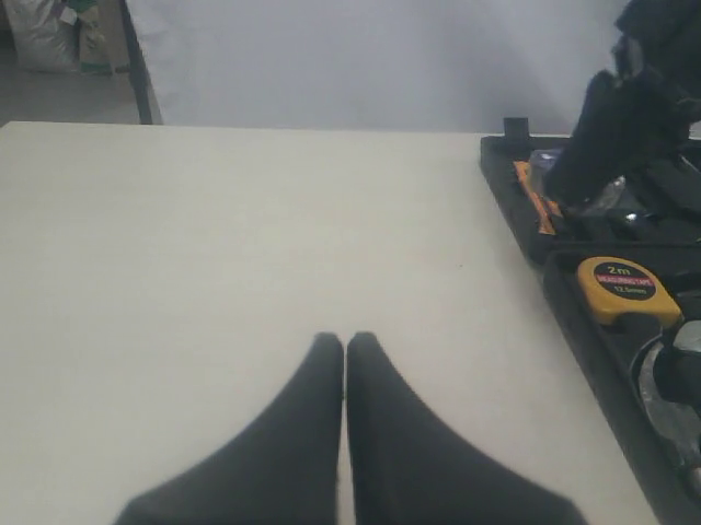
<question>please estimate depth for pixel <227, 102>
Use a full sentence.</question>
<answer>The camera sees pixel <227, 102> at a depth of 0.744 m.</answer>
<question>Give me the depth of pixel <315, 292>. Use a full sentence.</question>
<answer>The range from the camera to pixel <315, 292> is 0.408 m.</answer>
<question>pixel <177, 431> vs pixel <466, 275>, which is further away
Use a full sentence.</question>
<answer>In terms of distance to the camera, between pixel <177, 431> and pixel <466, 275> the larger belongs to pixel <466, 275>.</answer>
